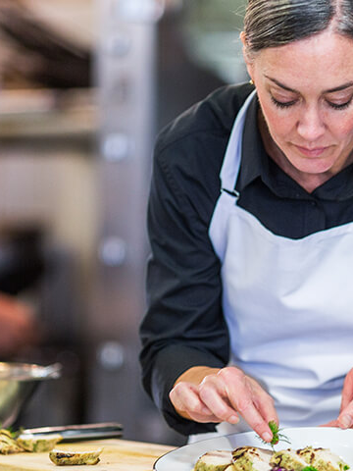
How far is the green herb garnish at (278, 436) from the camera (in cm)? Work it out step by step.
Endpoints: (273, 420), (273, 448)
Actual span ≈ 2.9 cm
Span in pixels = 448 − 420 = 28 px
Focal length ≈ 1760 px
Depth = focal length × actual span ÷ span in pixels = 1760 × 2.9 ÷ 28 = 182.3 cm
